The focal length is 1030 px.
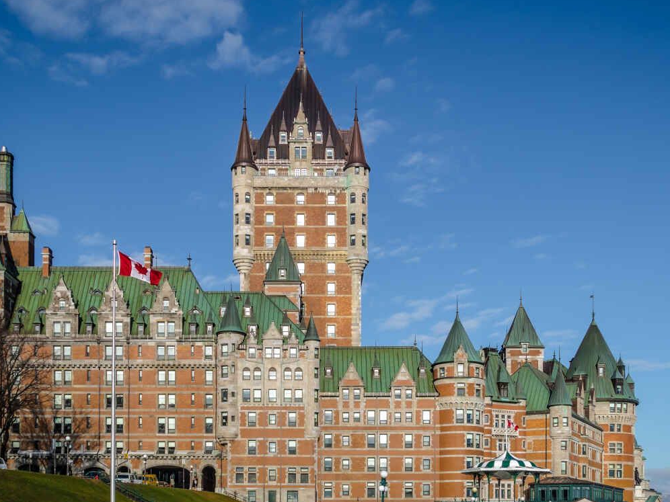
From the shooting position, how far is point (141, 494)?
7832 centimetres

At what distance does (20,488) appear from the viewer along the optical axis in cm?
6166

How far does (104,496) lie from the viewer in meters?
72.9

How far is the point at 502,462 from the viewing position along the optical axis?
59.3 metres

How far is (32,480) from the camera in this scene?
215 ft

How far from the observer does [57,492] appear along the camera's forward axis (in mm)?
66150

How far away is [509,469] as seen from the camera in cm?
5861
